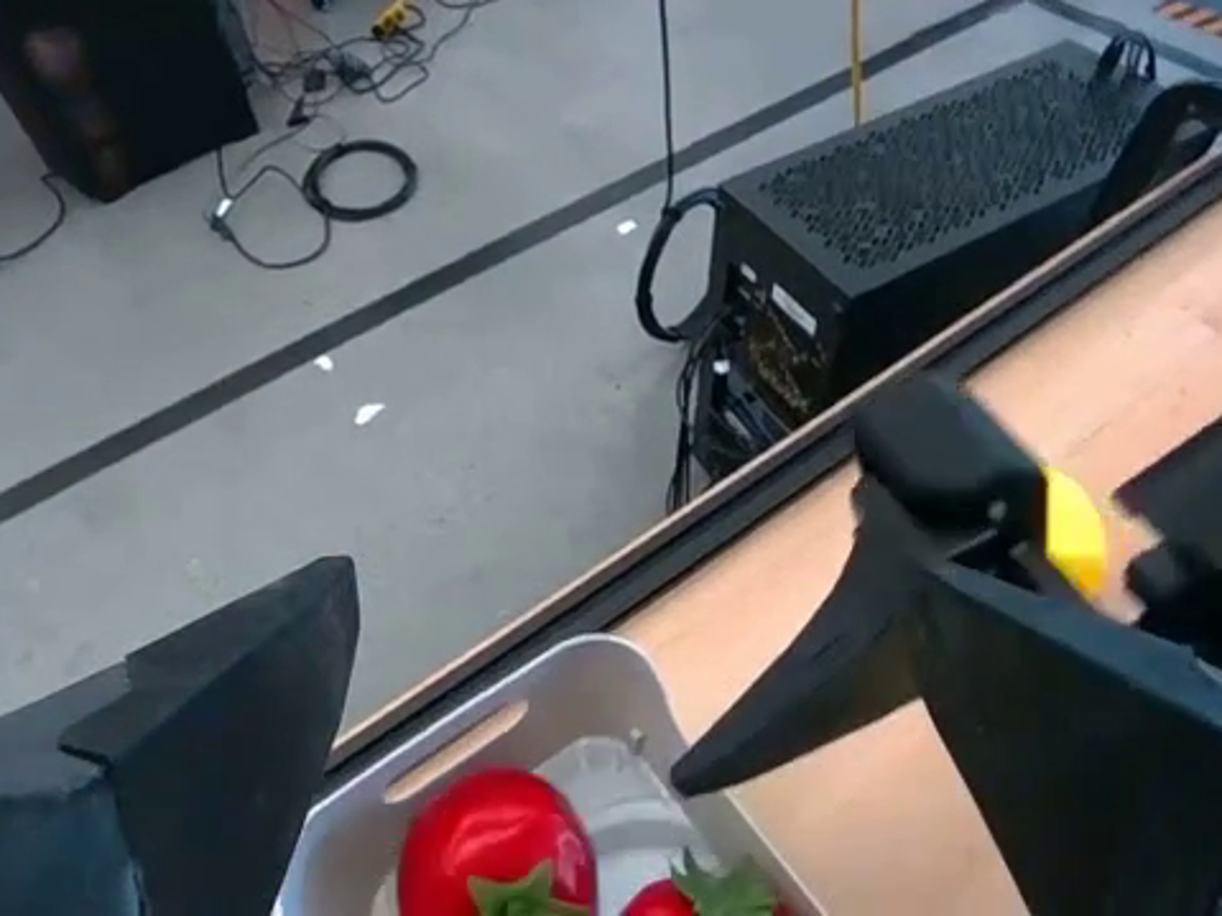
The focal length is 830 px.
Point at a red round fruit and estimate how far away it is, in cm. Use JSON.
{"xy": [493, 850], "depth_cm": 26.2}
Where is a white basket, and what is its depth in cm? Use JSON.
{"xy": [595, 736], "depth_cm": 33.0}
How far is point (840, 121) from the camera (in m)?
2.078
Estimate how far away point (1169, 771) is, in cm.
6.7
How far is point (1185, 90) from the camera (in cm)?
53.4
